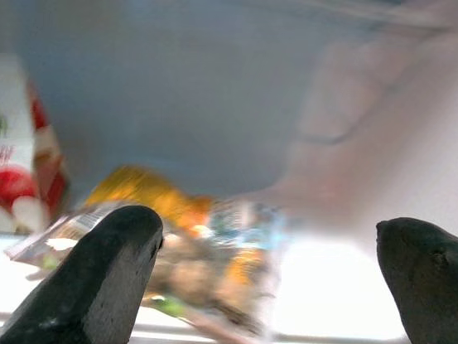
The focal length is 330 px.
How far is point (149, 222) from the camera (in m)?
0.09
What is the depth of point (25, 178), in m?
0.22
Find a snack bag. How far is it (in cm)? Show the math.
Position in the image: (21, 181)
Endpoints: (21, 68), (21, 232)
Size in the image = 232 - 68 = 164 px
Actual size ≈ 11.1 cm
Depth = focal length × actual size / size in the image = 330 × 11.1 / 164 = 22.3 cm
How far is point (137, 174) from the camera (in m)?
0.28
